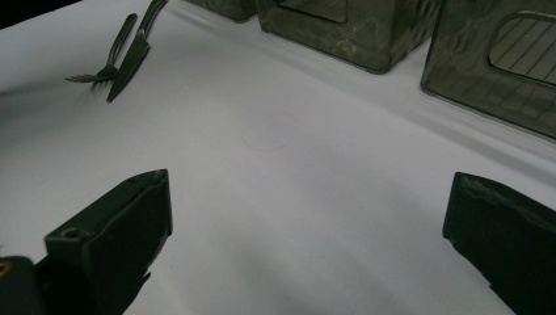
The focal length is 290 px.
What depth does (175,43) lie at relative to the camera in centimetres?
30.7

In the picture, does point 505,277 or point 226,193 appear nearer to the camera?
point 505,277

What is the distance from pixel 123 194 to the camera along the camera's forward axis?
7.2 centimetres

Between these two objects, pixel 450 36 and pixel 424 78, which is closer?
pixel 450 36

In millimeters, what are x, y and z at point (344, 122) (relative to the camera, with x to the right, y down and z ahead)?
(45, -23, 191)

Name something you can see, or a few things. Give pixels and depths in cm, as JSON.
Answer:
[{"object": "dark fork", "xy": [108, 62], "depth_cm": 29.5}, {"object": "dark knife", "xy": [135, 55], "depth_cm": 29.7}]

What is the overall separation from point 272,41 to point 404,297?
0.241 m

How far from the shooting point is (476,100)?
17.5cm

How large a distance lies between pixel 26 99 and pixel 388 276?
1.149 feet

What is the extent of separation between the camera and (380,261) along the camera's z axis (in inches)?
5.12

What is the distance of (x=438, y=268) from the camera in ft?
0.408

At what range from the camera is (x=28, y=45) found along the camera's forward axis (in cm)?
36.6

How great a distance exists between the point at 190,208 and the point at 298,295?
78mm

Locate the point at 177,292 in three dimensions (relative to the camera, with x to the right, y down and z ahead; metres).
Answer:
(-0.048, 0.064, 0.135)

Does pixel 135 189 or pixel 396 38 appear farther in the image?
pixel 396 38

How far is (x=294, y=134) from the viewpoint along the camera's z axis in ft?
0.626

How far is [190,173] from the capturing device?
0.183 meters

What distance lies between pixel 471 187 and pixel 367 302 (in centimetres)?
7.3
